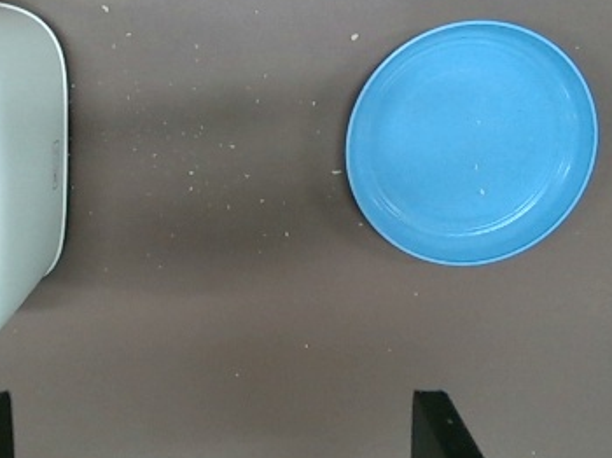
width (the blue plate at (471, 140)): 19.9 cm
